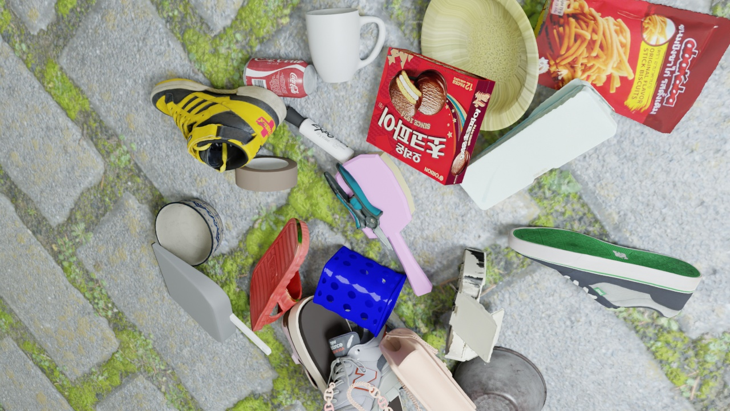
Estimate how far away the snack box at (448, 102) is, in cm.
68.2
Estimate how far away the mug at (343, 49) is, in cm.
71.5
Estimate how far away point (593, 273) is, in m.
0.648
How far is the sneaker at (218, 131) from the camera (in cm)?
77.4
